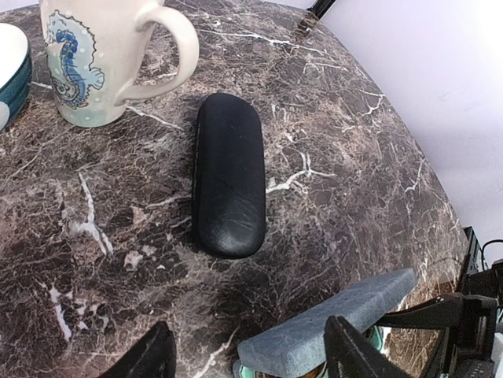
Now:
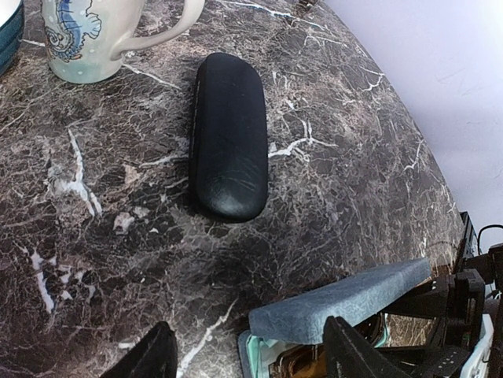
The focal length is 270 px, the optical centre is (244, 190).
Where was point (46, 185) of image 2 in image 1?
[61, 226]
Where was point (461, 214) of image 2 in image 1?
[465, 230]
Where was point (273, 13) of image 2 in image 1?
[272, 42]
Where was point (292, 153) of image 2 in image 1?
[291, 186]
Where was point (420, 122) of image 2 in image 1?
[422, 140]
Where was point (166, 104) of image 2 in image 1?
[169, 145]
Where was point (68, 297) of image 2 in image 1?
[84, 327]
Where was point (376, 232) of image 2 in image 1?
[374, 258]
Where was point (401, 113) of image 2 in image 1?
[401, 134]
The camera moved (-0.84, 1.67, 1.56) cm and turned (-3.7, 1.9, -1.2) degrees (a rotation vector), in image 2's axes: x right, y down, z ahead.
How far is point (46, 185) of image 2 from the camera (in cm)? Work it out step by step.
Same point in image 1: (61, 226)
Lens distortion: too large to triangulate
Estimated depth ≈ 15.0 cm
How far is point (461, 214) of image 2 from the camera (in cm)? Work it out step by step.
Same point in image 1: (465, 230)
Lens distortion: too large to triangulate
Estimated depth ≈ 54.5 cm
